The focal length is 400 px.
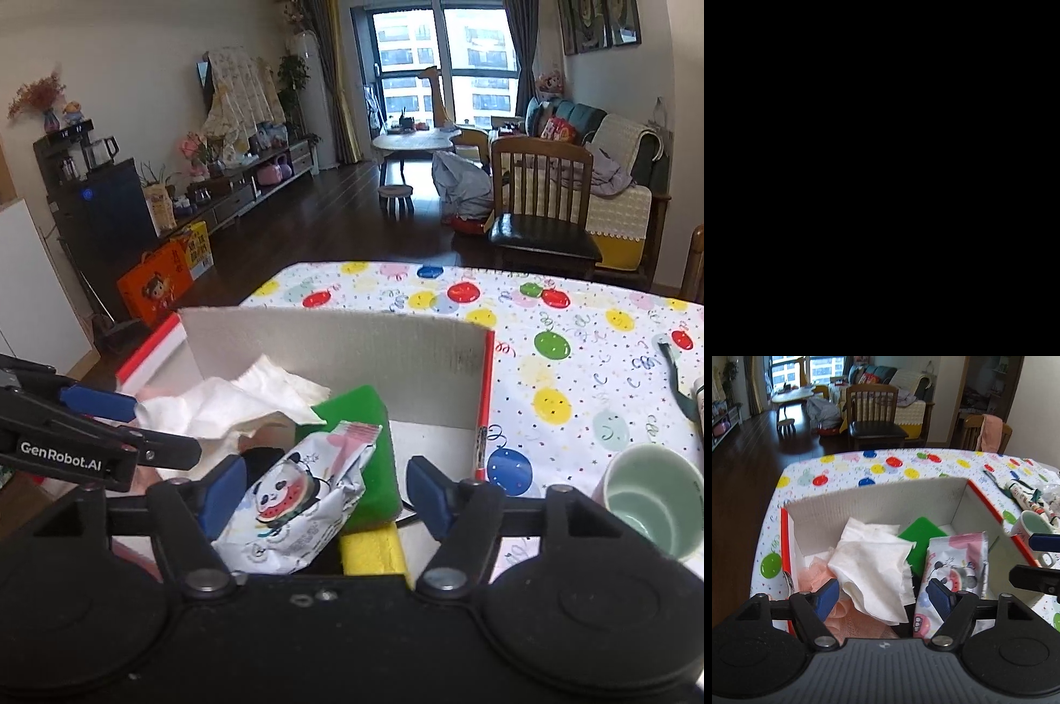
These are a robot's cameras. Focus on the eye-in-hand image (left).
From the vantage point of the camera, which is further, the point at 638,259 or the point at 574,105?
the point at 574,105

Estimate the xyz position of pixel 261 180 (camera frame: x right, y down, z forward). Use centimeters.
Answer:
(-78.0, -153.2, 330.6)

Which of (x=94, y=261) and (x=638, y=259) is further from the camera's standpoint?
(x=94, y=261)

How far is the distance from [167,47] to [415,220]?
7.667ft

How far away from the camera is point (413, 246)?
7.848 feet

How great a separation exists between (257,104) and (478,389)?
149.77 inches

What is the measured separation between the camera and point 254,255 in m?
2.565

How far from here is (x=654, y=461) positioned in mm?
205

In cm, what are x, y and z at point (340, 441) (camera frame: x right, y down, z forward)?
(-0.6, 5.1, 22.7)

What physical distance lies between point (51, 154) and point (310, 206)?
2.132 metres

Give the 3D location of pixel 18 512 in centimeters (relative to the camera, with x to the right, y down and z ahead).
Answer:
(-128.5, 61.3, 107.4)

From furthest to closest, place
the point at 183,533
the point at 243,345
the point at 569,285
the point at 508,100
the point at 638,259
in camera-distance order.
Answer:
the point at 508,100, the point at 638,259, the point at 569,285, the point at 243,345, the point at 183,533

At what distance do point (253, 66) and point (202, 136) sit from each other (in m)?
1.088

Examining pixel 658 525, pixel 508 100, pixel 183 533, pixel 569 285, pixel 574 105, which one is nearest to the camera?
pixel 183 533

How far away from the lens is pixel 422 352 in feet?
0.991

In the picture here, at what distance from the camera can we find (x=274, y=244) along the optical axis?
2.656 metres

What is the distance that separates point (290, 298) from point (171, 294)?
1.896 meters

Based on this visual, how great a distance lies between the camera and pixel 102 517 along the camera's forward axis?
6.6 cm

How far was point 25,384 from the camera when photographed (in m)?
0.177

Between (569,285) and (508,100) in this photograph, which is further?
(508,100)

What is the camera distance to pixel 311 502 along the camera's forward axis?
208 millimetres

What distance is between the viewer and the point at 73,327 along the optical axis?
165.4 centimetres

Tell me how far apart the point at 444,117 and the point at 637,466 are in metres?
4.587
